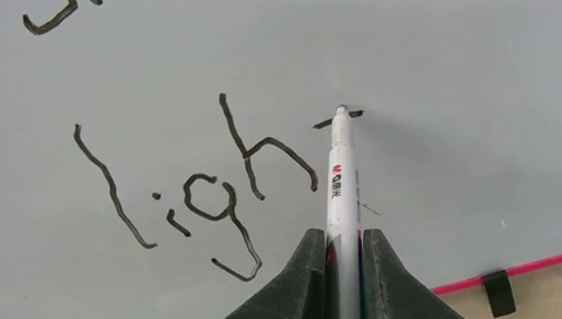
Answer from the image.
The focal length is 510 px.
Question: Can you tell how far the spot at pixel (225, 163) is from the camera?
A: 5.8 inches B: 3.9 inches C: 8.7 inches D: 2.6 inches
Answer: C

Question: The spot at pixel (326, 20) is how far from the spot at pixel (129, 184)?
A: 40.6 inches B: 19.3 inches C: 9.2 inches D: 4.4 inches
Answer: D

Question: Depth reading at the spot at pixel (20, 67)?
A: 7.9 inches B: 13.8 inches
Answer: A

Question: which is nearer, the spot at pixel (466, 294) or the spot at pixel (129, 184)
A: the spot at pixel (129, 184) B: the spot at pixel (466, 294)
Answer: A

Question: Check which of the spot at pixel (326, 20) and the spot at pixel (148, 215) is farther from the camera.
A: the spot at pixel (326, 20) B: the spot at pixel (148, 215)
Answer: B

Question: So how far away from us is the spot at pixel (409, 135) in this picture?
A: 8.2 inches B: 16.7 inches
Answer: A

